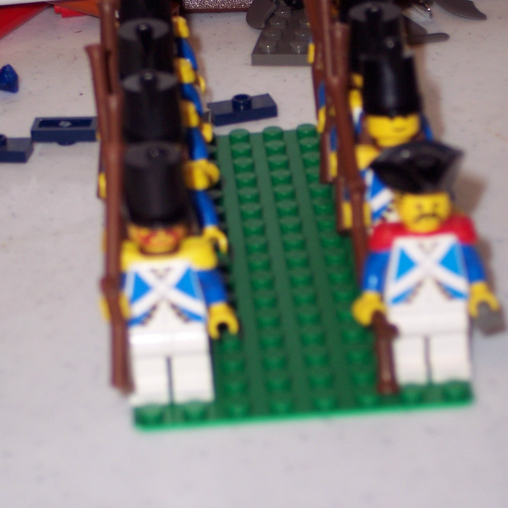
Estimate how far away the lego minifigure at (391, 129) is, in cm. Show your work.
Endpoints: (402, 53), (387, 222)
Real size ≈ 3.3 cm
Size in pixels = √((402 - 387)² + (222 - 53)²) = 170 px
Focal length ≈ 2160 px
Distance = focal length · real size / size in pixels = 2160 · 3.3 / 170 = 41.9 cm
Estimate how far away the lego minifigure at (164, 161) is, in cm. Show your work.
Endpoints: (150, 70), (168, 252)
Real size ≈ 3.6 cm
Size in pixels = √((168 - 150)² + (252 - 70)²) = 183 px
Distance = focal length · real size / size in pixels = 2160 · 3.6 / 183 = 42.5 cm
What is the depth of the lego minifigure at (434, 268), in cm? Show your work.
Endpoints: (388, 147), (446, 381)
Real size ≈ 4.5 cm
Size in pixels = √((446 - 388)² + (381 - 147)²) = 241 px
Distance = focal length · real size / size in pixels = 2160 · 4.5 / 241 = 40.3 cm
